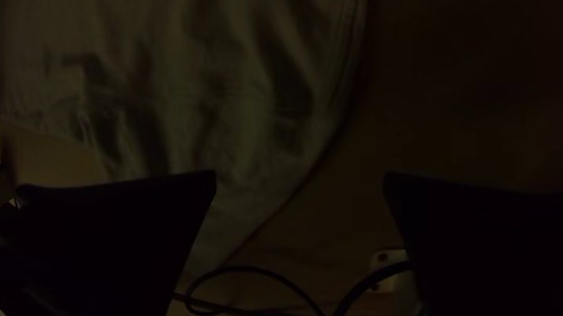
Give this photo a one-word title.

Dimness

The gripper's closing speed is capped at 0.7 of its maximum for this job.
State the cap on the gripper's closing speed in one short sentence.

The gripper's closing speed is capped at 0.7 of its maximum.

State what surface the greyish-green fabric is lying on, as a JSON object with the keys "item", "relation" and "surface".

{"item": "greyish-green fabric", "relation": "on", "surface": "dark brown surface"}

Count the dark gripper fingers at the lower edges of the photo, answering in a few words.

Two gripper fingers

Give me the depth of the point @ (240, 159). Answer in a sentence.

It's 17.0 cm away.

